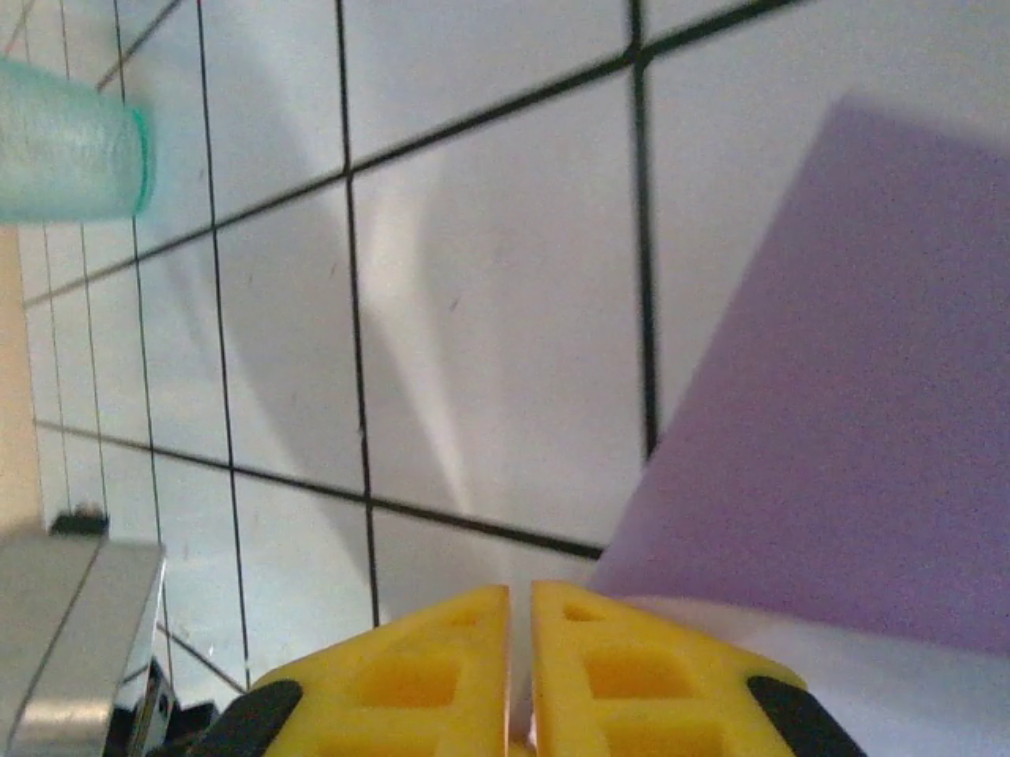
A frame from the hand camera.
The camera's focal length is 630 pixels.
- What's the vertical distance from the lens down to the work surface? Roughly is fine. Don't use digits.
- four inches
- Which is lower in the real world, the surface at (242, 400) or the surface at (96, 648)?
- the surface at (242, 400)
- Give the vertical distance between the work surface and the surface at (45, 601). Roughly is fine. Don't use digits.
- four inches
